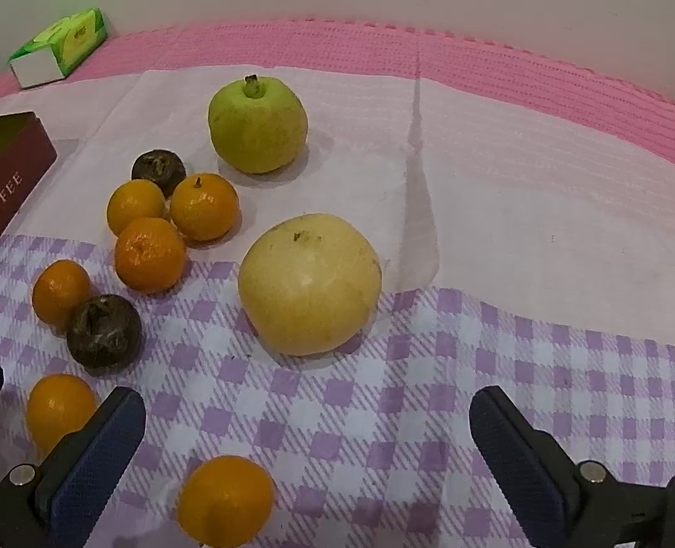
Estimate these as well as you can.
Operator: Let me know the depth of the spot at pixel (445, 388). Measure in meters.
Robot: 0.162m
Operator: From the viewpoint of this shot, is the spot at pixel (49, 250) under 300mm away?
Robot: yep
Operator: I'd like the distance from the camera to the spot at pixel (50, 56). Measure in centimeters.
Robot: 34.7cm
